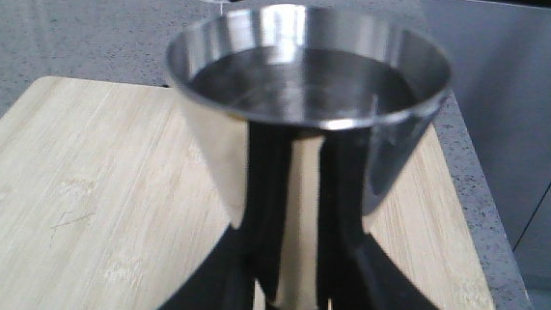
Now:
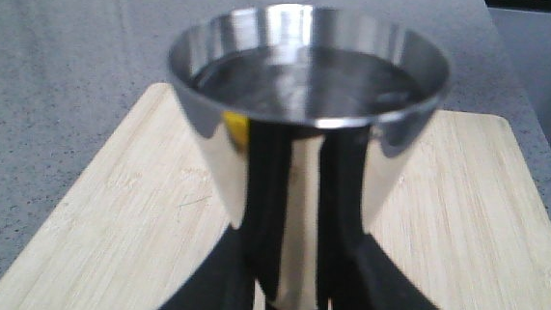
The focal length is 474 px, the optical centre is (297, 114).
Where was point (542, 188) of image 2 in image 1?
[462, 187]
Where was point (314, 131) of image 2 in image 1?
moved
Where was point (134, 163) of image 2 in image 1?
[5, 174]
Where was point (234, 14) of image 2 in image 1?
moved
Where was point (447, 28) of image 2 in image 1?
[376, 16]
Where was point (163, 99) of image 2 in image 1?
[50, 96]
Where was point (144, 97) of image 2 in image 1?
[27, 92]
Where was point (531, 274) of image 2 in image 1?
[445, 289]
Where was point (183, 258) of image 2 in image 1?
[53, 291]
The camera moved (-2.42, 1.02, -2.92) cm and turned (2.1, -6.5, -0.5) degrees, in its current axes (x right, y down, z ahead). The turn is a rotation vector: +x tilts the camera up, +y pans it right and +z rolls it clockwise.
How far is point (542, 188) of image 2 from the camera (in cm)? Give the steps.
In image 1: (462, 187)
Lens distortion: small
Corrected for the turn = (462, 187) rotated by (-2.1, 6.5, 0.5) degrees = (526, 211)
Disparity in y = 211 - 188 = 23 px
Pixels from centre = 211 - 114 = 97 px
Depth = (focal length · move down - pixels from centre · move ahead) / disparity = (474 · 1.02 - 97 · (-2.92)) / 23 = (483.48 - (-283.24)) / 23 = 766.72 / 23 = 33.3 cm
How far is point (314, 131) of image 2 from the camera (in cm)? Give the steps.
In image 1: it moved, so can't triangulate
Depth by eye ≈ 6.2 cm
